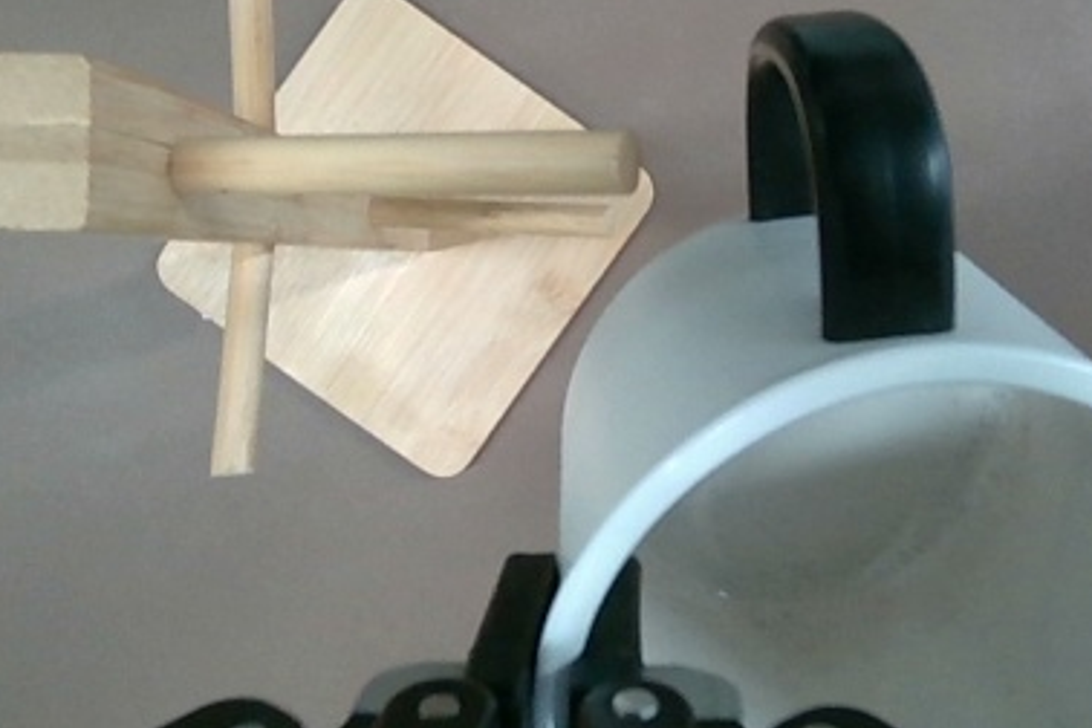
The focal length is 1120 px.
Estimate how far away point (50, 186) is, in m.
0.156
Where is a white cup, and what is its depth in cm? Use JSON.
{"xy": [975, 602], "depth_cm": 20.1}
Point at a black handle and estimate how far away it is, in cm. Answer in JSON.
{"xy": [856, 169], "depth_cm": 12.6}
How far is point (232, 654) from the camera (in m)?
0.487
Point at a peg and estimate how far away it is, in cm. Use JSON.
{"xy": [411, 160], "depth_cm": 18.0}
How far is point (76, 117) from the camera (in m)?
0.156
